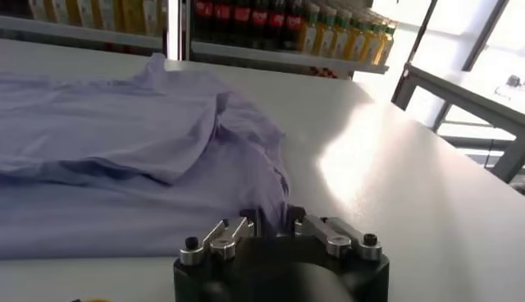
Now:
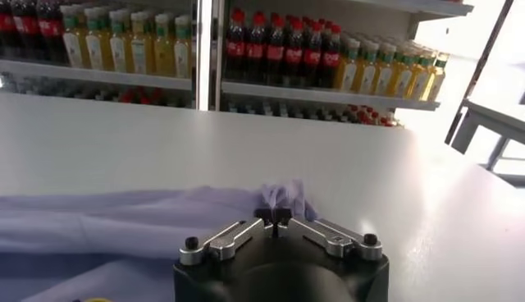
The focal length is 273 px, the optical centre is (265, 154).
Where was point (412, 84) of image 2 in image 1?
[365, 48]
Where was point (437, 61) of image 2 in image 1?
[387, 28]
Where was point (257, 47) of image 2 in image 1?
[225, 7]
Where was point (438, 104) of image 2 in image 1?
[387, 68]
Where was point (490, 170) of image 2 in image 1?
[436, 132]
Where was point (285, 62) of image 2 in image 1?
[251, 24]
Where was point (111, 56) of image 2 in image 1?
[78, 10]
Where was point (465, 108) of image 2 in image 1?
[407, 71]
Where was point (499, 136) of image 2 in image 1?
[443, 102]
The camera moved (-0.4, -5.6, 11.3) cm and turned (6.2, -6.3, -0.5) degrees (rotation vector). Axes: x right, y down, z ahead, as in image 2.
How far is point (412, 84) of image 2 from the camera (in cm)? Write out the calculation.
Same point in image 1: (365, 48)
Lens distortion: small
Corrected for the turn = (365, 48) rotated by (-6.2, 6.3, 0.5) degrees = (397, 78)
Disparity in x = 397 - 412 = -15 px
Pixels from centre = 397 - 265 = 132 px
Depth = (focal length * move right - pixels from centre * move ahead) / disparity = (273 * (-0.4) - 132 * 11.3) / (-15) = (-109.2 - 1491.6) / (-15) = -1600.8 / (-15) = 106.7 cm
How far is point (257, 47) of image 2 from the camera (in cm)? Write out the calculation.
Same point in image 1: (225, 7)
Lens distortion: small
Corrected for the turn = (225, 7) rotated by (-6.2, 6.3, 0.5) degrees = (258, 44)
Disparity in y = 44 - 47 = -3 px, too small to triangulate
Depth by eye ~ 96.7 cm
